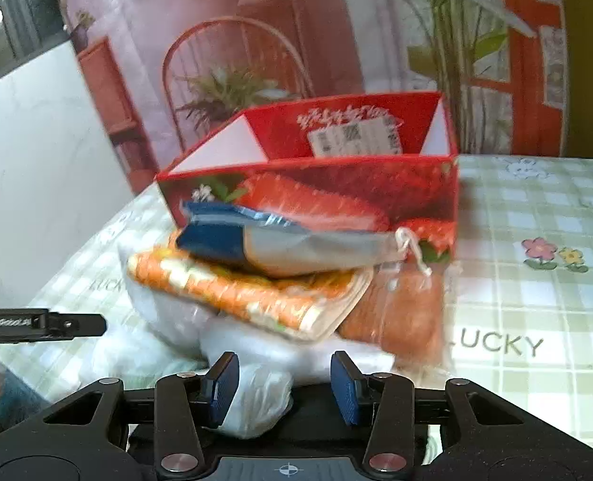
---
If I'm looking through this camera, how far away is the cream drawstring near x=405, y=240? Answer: 20.2 cm
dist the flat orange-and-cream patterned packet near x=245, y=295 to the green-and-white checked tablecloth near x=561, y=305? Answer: 28.9 cm
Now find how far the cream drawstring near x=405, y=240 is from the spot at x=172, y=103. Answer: 87.0 cm
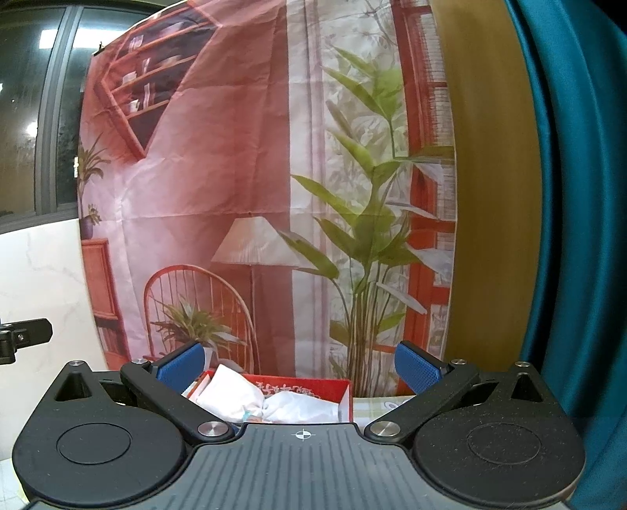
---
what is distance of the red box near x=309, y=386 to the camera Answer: 56.7 cm
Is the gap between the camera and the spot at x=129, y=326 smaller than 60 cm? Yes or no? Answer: no
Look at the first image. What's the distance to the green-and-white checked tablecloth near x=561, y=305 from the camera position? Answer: 26.1 cm
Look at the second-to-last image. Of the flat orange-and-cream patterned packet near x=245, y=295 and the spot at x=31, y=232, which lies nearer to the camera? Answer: the flat orange-and-cream patterned packet near x=245, y=295
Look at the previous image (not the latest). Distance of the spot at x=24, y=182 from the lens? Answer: 97.1 cm
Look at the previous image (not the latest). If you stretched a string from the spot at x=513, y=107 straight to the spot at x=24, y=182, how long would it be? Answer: 142.5 cm
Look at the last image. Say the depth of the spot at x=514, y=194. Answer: 55.5 cm
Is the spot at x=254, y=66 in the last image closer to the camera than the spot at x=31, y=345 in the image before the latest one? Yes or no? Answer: no
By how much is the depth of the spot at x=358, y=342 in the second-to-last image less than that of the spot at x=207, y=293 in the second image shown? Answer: 57.4 cm
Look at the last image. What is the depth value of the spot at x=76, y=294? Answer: 101.8 cm
